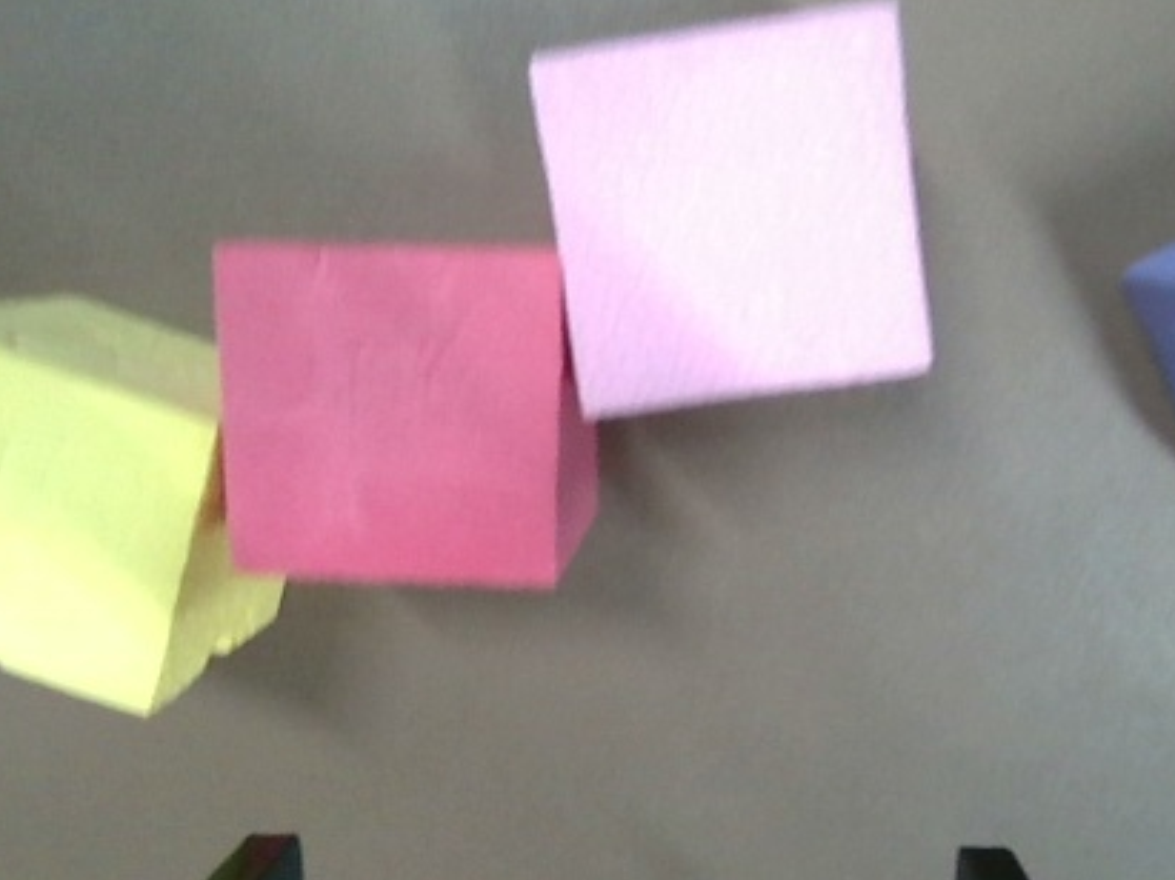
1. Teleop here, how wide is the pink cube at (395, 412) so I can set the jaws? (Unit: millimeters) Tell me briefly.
Maybe 62 millimetres.
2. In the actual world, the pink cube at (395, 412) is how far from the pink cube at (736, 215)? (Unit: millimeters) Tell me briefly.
About 68 millimetres, straight-line.
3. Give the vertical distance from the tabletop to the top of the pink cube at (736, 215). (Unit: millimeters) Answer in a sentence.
It reaches 60 millimetres.
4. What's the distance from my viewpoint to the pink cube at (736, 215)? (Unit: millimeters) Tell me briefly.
184 millimetres.
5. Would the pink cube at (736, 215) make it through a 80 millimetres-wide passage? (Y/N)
Y
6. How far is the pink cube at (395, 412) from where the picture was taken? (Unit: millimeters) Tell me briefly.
Maybe 194 millimetres.
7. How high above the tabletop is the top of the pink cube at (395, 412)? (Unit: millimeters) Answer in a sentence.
It reaches 59 millimetres.
